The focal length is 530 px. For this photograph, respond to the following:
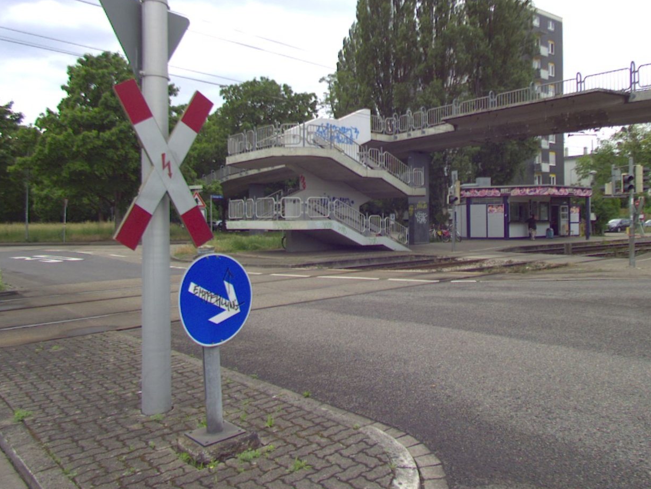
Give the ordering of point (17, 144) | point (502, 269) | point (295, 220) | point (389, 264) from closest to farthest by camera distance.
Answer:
point (502, 269)
point (389, 264)
point (295, 220)
point (17, 144)

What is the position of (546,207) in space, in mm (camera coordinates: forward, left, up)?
(33802, -14392, 2307)

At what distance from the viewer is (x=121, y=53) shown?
3.90m

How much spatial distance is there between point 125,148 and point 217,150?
18.6m

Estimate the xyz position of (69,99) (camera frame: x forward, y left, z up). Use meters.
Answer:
(37.36, 17.57, 9.75)

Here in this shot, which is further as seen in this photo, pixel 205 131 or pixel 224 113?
pixel 205 131

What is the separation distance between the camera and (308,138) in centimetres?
2431

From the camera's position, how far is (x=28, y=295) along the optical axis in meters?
9.88

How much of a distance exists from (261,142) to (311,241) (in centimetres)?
525

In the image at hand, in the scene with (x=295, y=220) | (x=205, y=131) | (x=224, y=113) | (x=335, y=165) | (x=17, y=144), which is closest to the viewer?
(x=295, y=220)

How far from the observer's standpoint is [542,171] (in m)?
65.9

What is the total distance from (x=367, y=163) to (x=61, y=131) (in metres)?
21.0

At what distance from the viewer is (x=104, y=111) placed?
1433 inches

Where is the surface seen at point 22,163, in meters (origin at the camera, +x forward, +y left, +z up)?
(37.78, 20.77, 5.49)

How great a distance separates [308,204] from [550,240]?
1467 cm

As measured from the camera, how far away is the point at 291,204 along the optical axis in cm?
2392

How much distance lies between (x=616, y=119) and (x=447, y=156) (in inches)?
1384

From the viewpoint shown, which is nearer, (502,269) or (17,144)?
(502,269)

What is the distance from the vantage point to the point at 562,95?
19.6 meters

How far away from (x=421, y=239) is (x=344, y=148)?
7107 millimetres

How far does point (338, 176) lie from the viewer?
25.4 meters

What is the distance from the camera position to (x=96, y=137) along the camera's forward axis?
1379 inches
